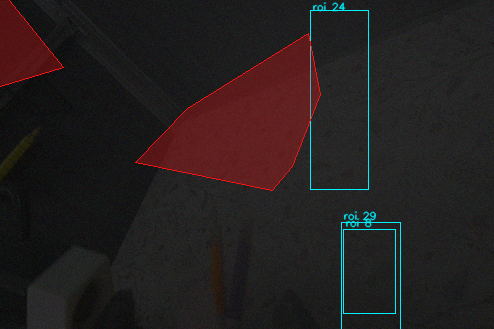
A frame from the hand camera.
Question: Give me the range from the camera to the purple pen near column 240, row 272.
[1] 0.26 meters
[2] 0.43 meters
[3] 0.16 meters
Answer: [2] 0.43 meters

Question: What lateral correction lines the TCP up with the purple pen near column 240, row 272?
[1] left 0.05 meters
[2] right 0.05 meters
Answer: [2] right 0.05 meters

